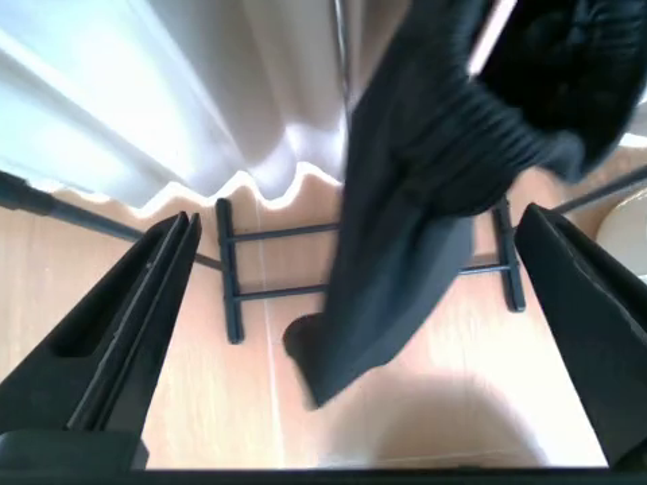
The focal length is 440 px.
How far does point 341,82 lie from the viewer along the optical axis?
84.8 cm

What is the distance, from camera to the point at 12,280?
1.311 metres

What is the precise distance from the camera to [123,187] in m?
1.170

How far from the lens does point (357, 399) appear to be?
3.825ft

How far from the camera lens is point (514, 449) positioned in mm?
1111

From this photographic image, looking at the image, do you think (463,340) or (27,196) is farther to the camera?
(463,340)

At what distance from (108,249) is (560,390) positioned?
131.0 cm

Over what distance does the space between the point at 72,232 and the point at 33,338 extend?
32.3 cm

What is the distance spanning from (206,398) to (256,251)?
42.3 cm

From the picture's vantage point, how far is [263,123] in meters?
0.949

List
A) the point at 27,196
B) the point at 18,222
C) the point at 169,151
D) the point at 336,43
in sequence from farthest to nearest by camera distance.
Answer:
the point at 18,222, the point at 169,151, the point at 336,43, the point at 27,196

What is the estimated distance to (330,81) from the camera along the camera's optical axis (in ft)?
2.755

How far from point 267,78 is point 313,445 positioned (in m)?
0.898

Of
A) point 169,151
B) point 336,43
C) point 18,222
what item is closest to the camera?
point 336,43

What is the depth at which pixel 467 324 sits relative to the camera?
118.3 centimetres

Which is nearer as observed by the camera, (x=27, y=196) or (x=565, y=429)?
(x=27, y=196)

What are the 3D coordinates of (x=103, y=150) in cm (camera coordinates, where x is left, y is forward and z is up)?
(48.6, 97.4, 20.4)

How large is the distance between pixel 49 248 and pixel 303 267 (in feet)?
2.536

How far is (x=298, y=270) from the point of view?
125.4cm

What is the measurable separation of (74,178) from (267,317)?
0.590m

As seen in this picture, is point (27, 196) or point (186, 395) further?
point (186, 395)

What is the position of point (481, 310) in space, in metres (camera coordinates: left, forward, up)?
(-0.426, 1.186, -0.184)

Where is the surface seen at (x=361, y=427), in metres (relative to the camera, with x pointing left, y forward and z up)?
(-0.100, 1.150, -0.484)
